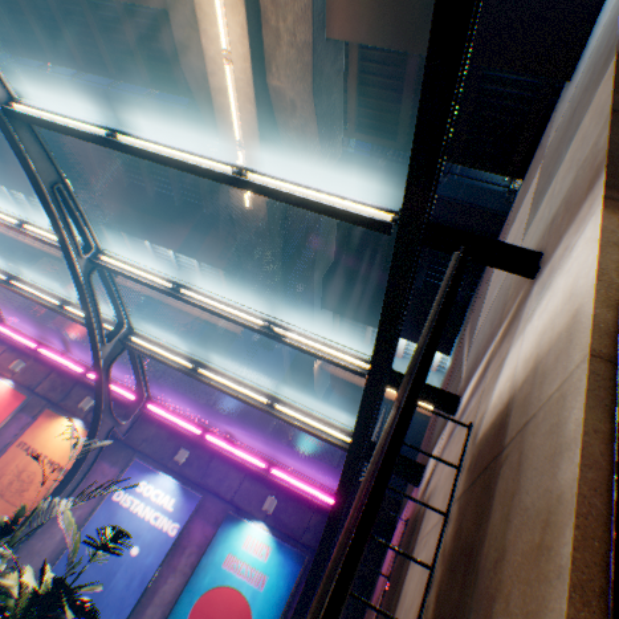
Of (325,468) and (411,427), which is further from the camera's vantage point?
(411,427)

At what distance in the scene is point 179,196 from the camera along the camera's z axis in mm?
20560

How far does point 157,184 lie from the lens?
21.3 meters

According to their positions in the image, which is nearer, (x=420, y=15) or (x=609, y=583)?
(x=609, y=583)

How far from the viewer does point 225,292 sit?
2460 centimetres

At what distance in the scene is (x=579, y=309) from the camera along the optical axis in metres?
2.69

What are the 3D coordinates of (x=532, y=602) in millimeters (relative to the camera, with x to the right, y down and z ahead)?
(972, 1274, 1888)

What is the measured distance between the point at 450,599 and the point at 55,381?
1623 centimetres

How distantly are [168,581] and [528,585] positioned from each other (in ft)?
41.5

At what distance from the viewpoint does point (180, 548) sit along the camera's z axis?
40.7 feet

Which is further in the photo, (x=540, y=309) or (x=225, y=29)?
(x=225, y=29)

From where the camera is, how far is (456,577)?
131 inches

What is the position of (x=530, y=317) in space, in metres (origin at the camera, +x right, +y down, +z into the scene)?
(2.14, 0.07, 4.09)

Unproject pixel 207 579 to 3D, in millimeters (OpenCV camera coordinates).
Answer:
(-2765, 7313, 11800)

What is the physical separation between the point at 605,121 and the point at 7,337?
725 inches

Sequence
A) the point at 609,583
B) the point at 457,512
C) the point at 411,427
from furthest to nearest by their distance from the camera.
the point at 411,427, the point at 457,512, the point at 609,583

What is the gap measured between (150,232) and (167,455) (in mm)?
12106

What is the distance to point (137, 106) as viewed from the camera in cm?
2024

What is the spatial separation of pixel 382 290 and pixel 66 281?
48.6 meters

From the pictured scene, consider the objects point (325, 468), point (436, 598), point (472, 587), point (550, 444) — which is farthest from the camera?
point (325, 468)

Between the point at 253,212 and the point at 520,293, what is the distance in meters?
11.0

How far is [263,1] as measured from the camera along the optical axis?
10.0 m

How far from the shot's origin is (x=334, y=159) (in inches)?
565
